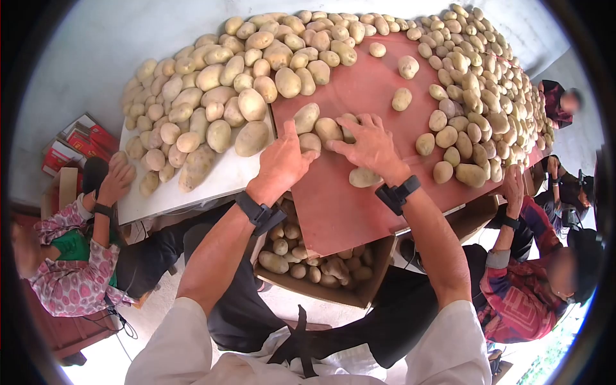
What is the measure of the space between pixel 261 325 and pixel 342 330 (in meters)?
0.21

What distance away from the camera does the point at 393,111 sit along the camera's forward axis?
45.0cm

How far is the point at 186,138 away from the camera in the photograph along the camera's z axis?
1.164 ft

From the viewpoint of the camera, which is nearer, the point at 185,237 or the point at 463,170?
the point at 185,237

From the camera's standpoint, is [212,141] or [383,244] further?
[383,244]

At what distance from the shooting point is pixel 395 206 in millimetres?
348

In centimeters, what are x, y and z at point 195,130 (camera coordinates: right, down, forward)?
(-27.2, -15.6, 40.1)

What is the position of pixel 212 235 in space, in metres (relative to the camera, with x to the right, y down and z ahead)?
(-0.152, 0.063, 0.280)

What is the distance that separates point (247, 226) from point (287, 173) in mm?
105

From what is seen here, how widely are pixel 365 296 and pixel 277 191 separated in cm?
50.0

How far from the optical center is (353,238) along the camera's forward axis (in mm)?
413

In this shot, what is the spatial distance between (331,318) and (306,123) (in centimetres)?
81.3

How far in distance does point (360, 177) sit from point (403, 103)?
0.806 feet

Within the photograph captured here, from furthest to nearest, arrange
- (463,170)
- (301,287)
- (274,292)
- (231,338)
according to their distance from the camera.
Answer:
1. (274,292)
2. (301,287)
3. (463,170)
4. (231,338)

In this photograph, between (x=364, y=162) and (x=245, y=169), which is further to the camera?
(x=245, y=169)

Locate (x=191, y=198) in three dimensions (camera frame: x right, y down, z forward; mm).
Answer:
(-291, 8, 428)

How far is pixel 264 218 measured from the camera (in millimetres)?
300

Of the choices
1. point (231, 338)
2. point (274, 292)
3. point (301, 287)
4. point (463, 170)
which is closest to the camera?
point (231, 338)

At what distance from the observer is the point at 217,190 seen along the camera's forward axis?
1.422 ft

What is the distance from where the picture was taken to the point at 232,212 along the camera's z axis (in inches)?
11.45

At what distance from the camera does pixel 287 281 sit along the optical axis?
0.60m

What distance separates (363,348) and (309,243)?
0.937ft

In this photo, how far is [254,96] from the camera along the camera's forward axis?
0.38 meters
